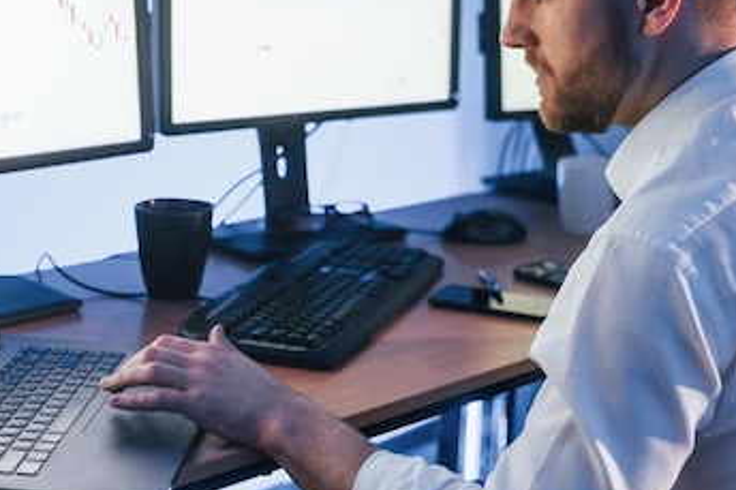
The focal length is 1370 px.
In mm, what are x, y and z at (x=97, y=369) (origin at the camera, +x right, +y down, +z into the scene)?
(-265, 121, 1365)

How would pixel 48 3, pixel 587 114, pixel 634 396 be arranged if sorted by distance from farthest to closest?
pixel 48 3, pixel 587 114, pixel 634 396

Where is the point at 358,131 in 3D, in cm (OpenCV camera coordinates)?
(-2, -21, 254)

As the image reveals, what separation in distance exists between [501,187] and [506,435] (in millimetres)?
433

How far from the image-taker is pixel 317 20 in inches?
77.6

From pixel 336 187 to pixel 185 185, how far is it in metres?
0.33

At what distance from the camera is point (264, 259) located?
6.19 ft

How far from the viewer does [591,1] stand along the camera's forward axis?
1185mm

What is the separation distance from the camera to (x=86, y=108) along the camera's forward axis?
67.6 inches

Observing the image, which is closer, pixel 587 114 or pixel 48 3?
pixel 587 114

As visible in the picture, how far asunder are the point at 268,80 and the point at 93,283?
1.27ft

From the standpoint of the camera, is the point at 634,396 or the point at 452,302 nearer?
the point at 634,396

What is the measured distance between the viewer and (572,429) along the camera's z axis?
102 cm

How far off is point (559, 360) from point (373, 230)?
3.34ft

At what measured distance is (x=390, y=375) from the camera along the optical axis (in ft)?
4.70

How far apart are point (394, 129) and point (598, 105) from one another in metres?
1.38

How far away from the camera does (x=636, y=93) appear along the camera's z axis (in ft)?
3.98

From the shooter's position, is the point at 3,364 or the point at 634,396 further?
the point at 3,364

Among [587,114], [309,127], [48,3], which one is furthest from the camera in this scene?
[309,127]

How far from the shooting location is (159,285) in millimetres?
1701

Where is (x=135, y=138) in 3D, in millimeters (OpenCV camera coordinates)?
(-299, -139, 1786)

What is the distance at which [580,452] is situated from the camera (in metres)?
1.01

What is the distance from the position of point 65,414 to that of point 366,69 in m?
0.95
